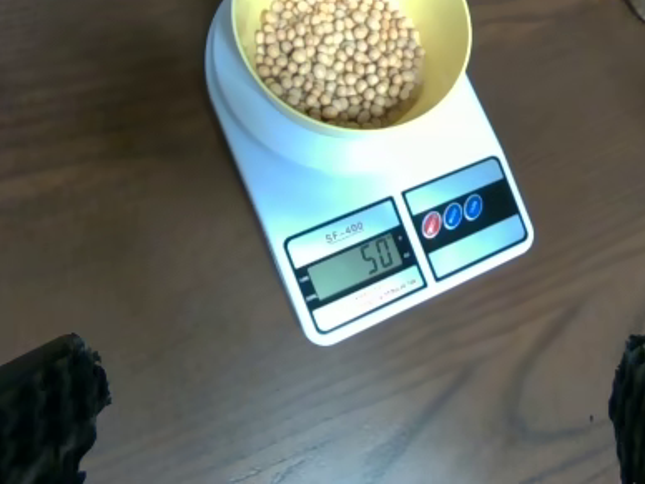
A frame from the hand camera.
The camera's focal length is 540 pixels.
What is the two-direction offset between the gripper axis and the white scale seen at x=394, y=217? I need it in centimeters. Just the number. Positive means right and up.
[1.8, -7.9]

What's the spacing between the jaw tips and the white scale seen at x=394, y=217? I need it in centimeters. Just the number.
21.4

